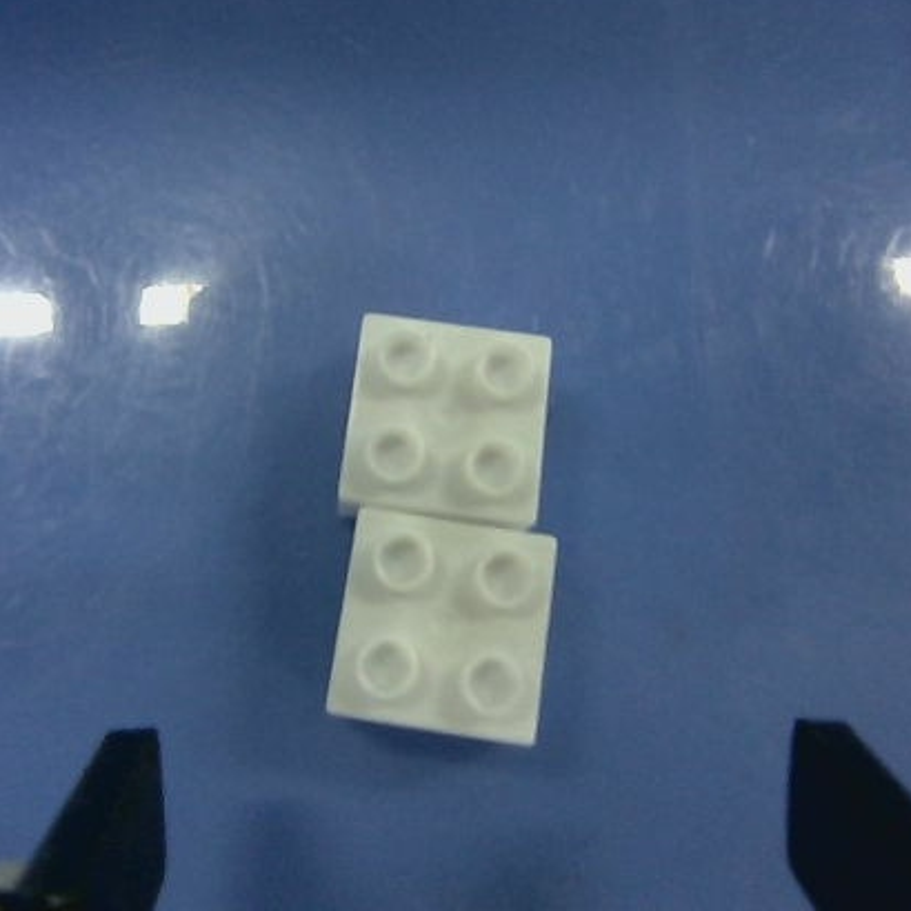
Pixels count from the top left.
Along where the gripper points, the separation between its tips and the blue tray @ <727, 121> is 2.2 inches.
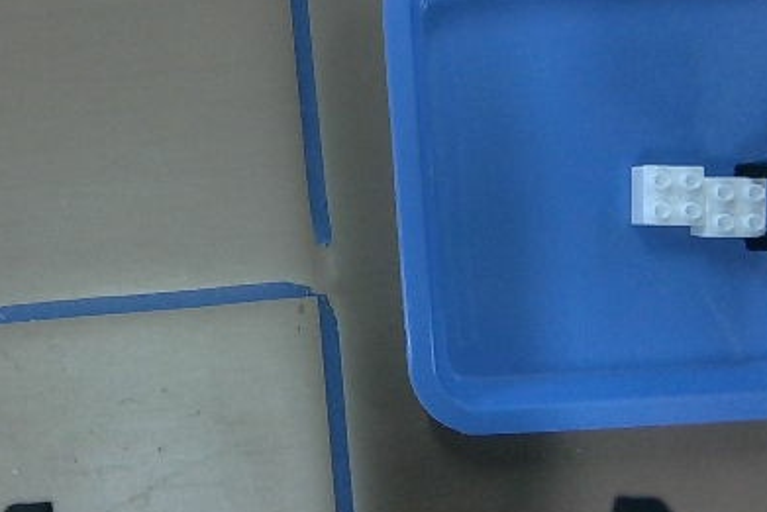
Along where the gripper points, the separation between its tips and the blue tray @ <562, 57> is 14.3 inches.
